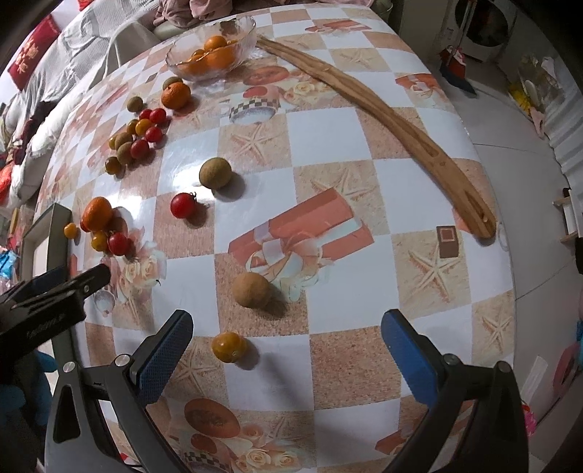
Of the two, the orange at (x=177, y=94) and the brown fruit at (x=251, y=289), the farther is the orange.
The segment joining the red tomato at (x=183, y=204) and the brown fruit at (x=251, y=289) has a length of 9 cm.
In this image, the depth of the red tomato at (x=183, y=204) is roughly 16 cm.
